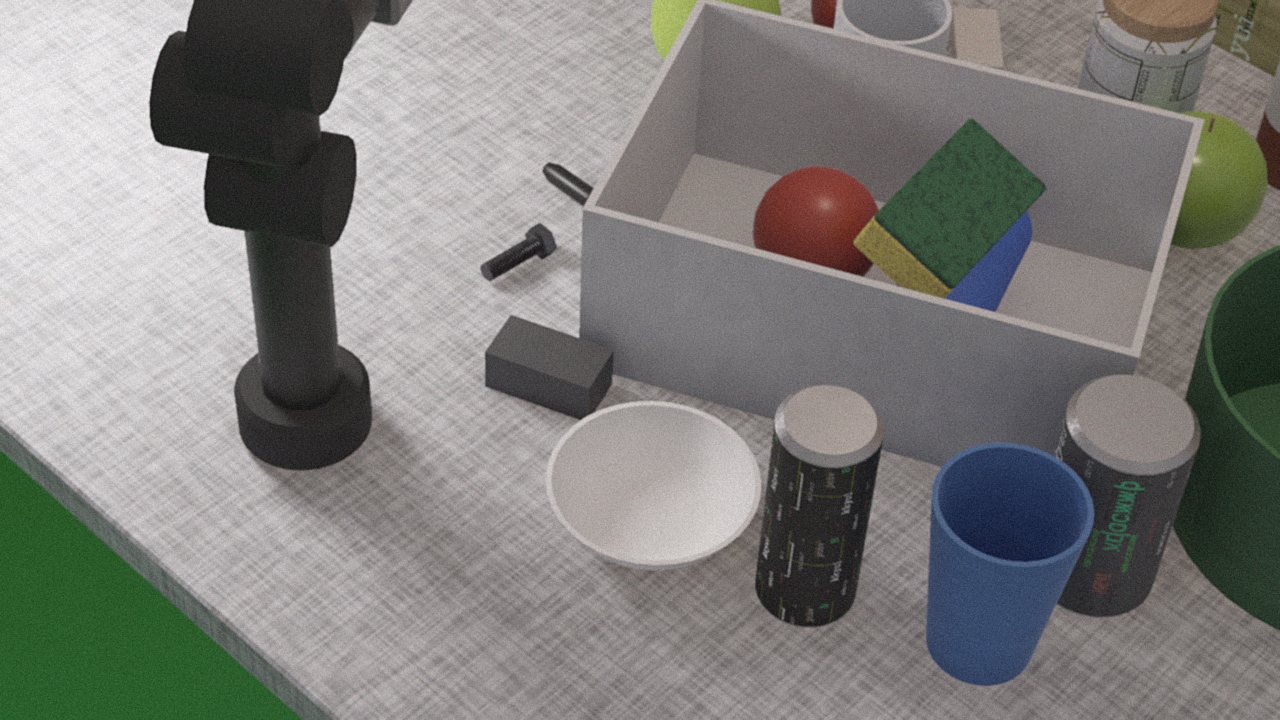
From the viewpoint of this shot, is the plug located at 567,182 under 180 centimetres away? Answer: Yes.
From the camera's point of view, is the can located at 817,504 more than 50 centimetres away? Answer: Yes.
Tell me the distance from the viewpoint to the bolt located at 521,252. Use a full sentence. Answer: The camera sees the bolt located at 521,252 at a depth of 133.9 centimetres.
How far off is the surface at 856,115 from whoever took this picture? Use a full sentence. Answer: The surface at 856,115 lies at roughly 135.7 centimetres from the camera.
The bowl located at 653,484 vs the surface at 253,60: is the first one farther from the camera? Answer: Yes.
